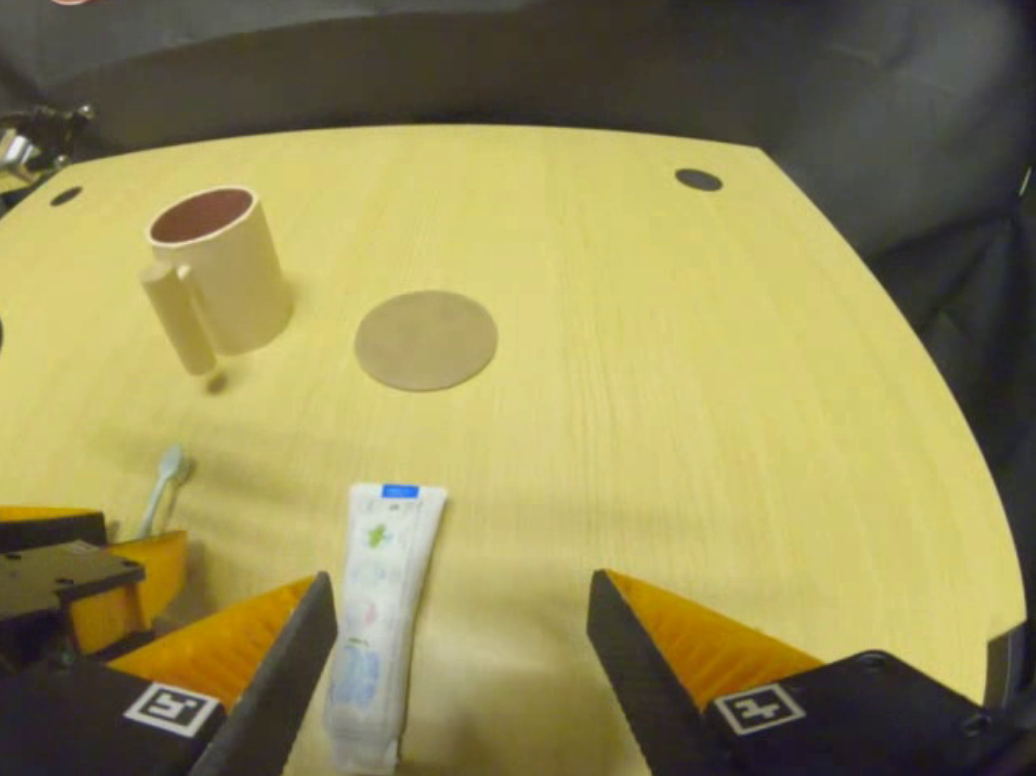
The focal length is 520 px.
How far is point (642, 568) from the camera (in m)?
0.211
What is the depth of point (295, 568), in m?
0.214
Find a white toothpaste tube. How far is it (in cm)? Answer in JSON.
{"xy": [396, 511], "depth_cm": 22.6}
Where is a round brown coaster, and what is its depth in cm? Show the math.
Pixel: (426, 331)
Opposite edges: (355, 341), (496, 341)
Apparent span = 496 - 355 = 141 px
Physical span ~ 9.0 cm
Depth = focal length * physical span / apparent span = 520 * 9.0 / 141 = 33.2 cm
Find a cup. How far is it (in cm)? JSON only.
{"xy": [215, 279], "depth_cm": 28.5}
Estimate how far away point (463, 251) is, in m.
0.414
